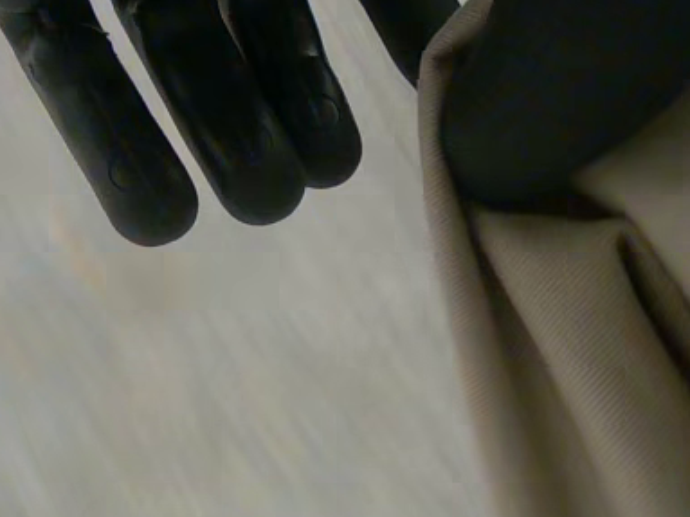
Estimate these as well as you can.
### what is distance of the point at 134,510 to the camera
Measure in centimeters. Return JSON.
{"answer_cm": 59.7}

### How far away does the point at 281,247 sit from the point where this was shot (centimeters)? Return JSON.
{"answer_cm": 61.2}

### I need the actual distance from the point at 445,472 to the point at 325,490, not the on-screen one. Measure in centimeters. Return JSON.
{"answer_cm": 10.4}

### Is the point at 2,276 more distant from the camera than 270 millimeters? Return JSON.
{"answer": true}

